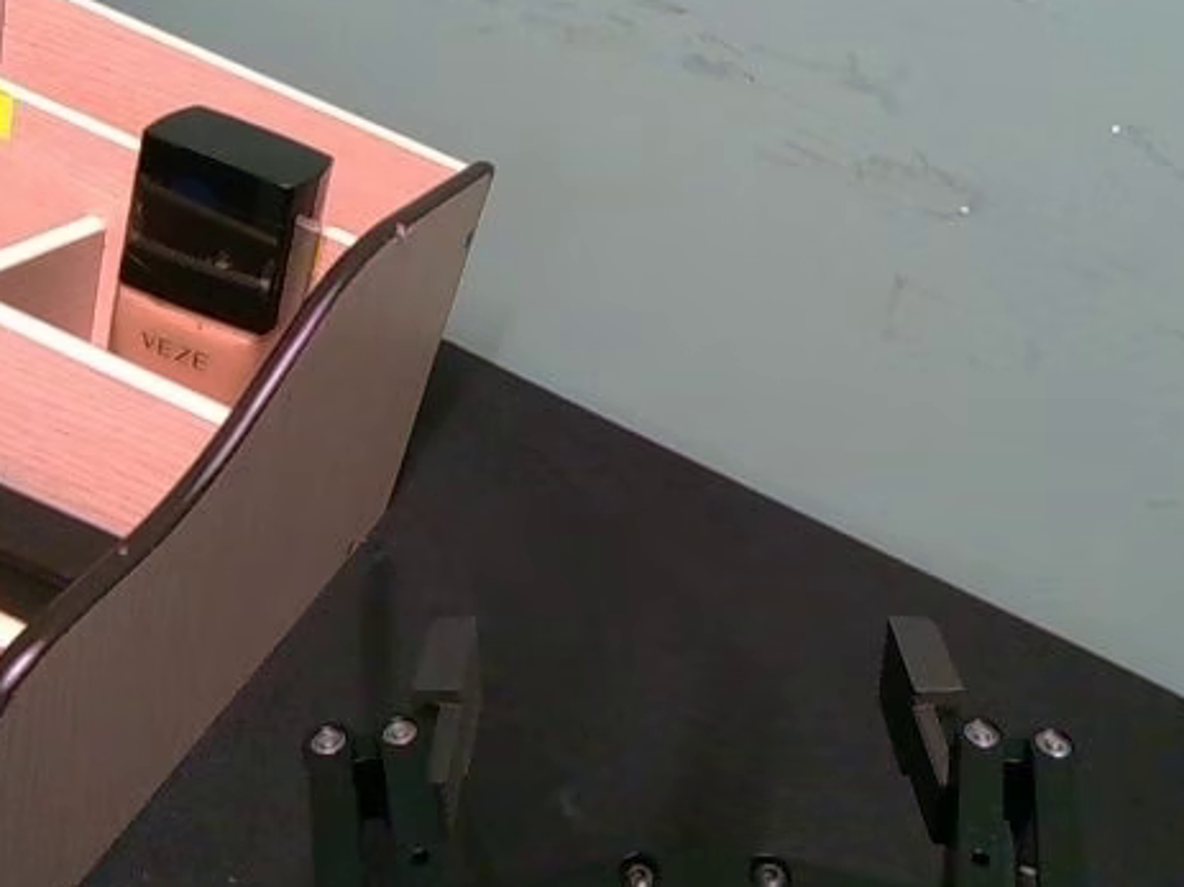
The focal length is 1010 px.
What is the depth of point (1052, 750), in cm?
13.4
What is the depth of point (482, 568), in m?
0.352
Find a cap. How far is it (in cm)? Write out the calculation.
Pixel: (223, 190)
Endpoints: (190, 311), (252, 124)
Size in pixels = sqrt((252 - 190)**2 + (311 - 124)**2) = 197 px
Physical size ~ 4.6 cm
Distance from the camera = focal length * physical size / size in pixels = 1010 * 4.6 / 197 = 23.6 cm
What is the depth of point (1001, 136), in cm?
39.7
